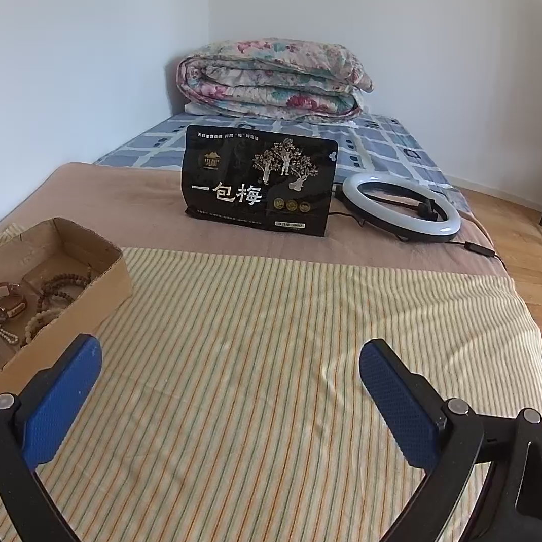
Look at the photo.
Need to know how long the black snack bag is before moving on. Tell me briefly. Roughly 0.232 m at its longest.
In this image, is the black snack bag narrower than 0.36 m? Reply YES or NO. YES.
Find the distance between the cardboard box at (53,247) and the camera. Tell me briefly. Estimated at 0.416 m.
